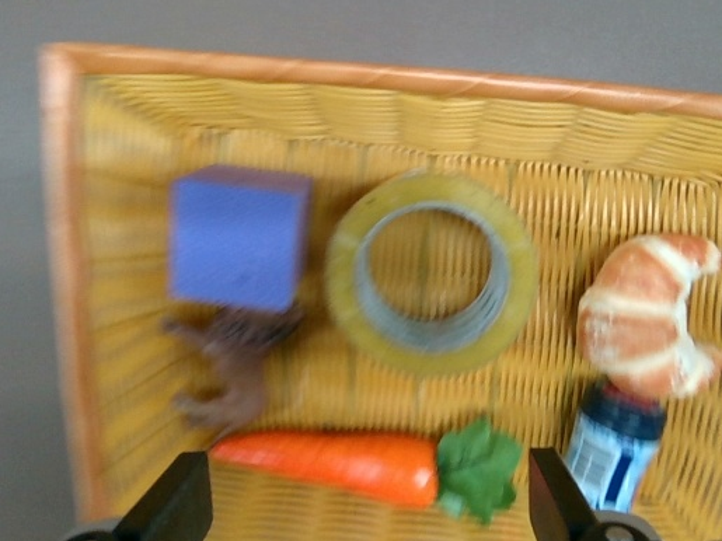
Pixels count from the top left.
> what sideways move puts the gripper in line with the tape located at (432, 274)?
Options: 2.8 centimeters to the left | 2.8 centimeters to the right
2.8 centimeters to the right
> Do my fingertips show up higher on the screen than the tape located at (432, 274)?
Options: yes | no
no
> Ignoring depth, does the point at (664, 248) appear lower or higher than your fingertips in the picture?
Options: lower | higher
higher
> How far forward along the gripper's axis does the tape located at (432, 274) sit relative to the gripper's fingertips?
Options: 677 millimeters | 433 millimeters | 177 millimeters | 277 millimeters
177 millimeters
